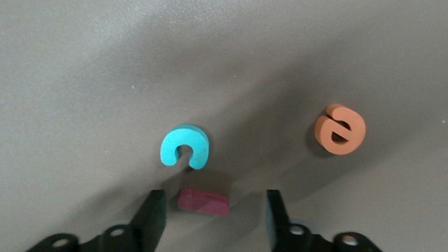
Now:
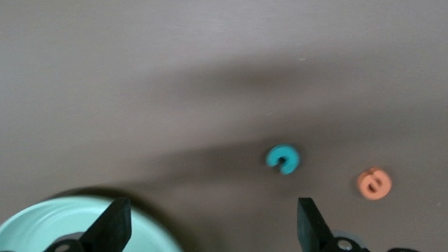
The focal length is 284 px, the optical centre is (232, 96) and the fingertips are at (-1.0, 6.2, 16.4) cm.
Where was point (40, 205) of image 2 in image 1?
out of view
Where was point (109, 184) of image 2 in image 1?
out of view
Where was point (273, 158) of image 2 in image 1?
[168, 153]
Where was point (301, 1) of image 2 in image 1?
out of view
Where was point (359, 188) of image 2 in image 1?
[320, 141]
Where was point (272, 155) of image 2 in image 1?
[163, 148]
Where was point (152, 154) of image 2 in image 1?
out of view
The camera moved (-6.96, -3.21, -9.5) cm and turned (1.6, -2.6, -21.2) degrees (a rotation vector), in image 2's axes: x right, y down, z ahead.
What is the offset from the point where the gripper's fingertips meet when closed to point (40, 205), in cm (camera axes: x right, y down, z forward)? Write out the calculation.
Match in image 1: out of view, so can't triangulate
Depth ≈ 23.6 cm
Right of the camera ≈ -16.2 cm
Down from the camera ≈ 9.2 cm
From the fingertips = (right, down, depth) - fingertips = (-16.2, 9.2, 23.6) - (-1.0, 6.2, 16.4) = (-15.2, 3.0, 7.2) cm
Between the fingers? no
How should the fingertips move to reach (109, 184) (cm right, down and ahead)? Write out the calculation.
Match in image 1: out of view, so can't triangulate
Depth ≈ 25.7 cm
Right of the camera ≈ -11.3 cm
Down from the camera ≈ 8.0 cm
From the fingertips = (right, down, depth) - fingertips = (-11.3, 8.0, 25.7) - (-1.0, 6.2, 16.4) = (-10.3, 1.8, 9.3) cm
Between the fingers? no
